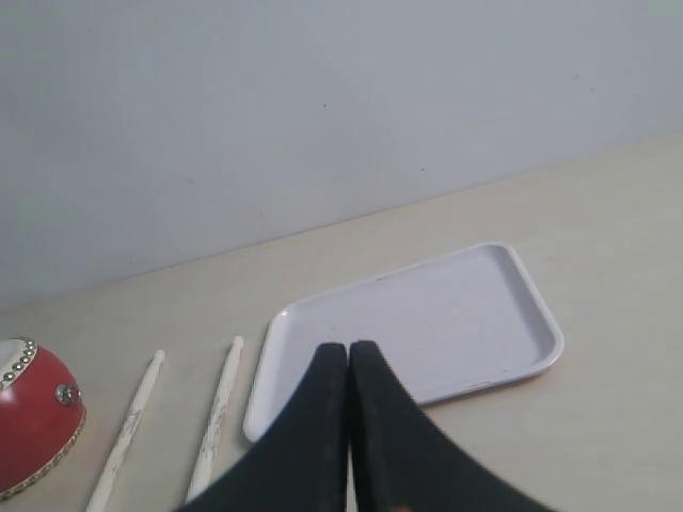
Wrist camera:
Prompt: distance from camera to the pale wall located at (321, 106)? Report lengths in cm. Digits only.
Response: 66.1

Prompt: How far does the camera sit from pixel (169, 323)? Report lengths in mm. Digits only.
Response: 675

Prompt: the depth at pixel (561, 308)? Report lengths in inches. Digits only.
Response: 16.6

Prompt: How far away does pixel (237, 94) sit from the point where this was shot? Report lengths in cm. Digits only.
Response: 67.2

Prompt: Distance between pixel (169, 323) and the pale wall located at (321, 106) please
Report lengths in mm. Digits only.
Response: 338

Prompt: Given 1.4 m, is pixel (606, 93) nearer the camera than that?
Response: yes

